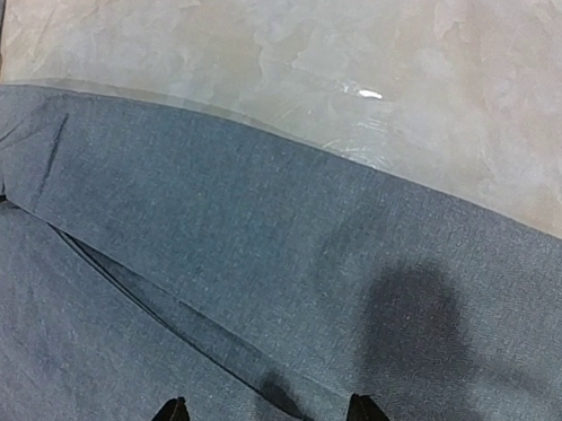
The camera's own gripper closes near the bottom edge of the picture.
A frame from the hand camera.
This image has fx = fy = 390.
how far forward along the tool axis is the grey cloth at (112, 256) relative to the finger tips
The forward offset of the grey cloth from the gripper's fingertips along the approach axis is 90 millimeters.
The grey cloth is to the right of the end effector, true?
no
